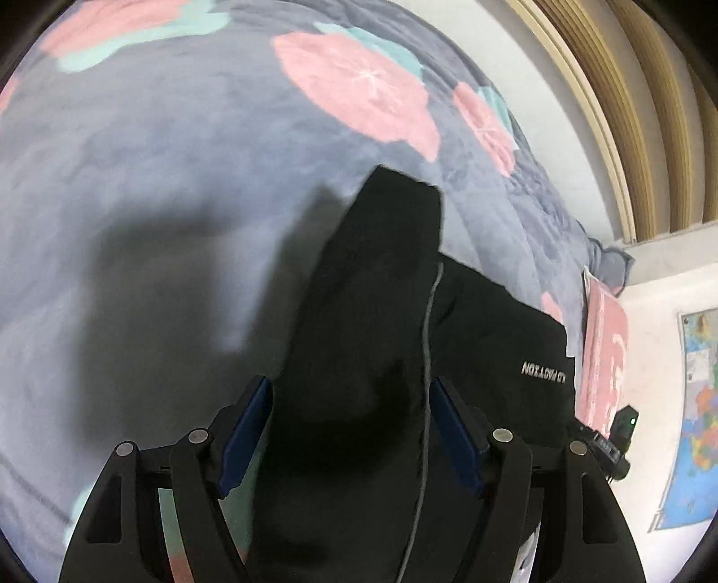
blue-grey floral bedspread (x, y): <180, 157>
